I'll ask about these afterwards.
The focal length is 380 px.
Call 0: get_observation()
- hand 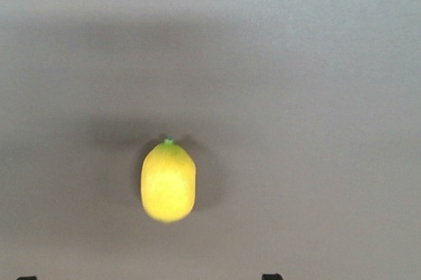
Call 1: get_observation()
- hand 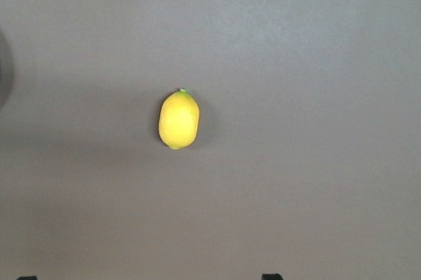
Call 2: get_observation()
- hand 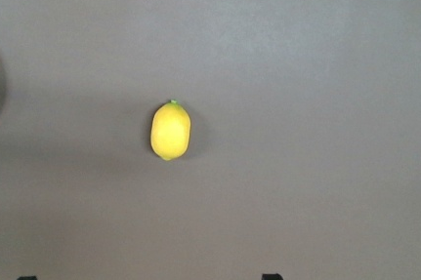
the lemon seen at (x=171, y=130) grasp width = 2.4 in
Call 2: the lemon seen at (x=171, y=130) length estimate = 3.7 in
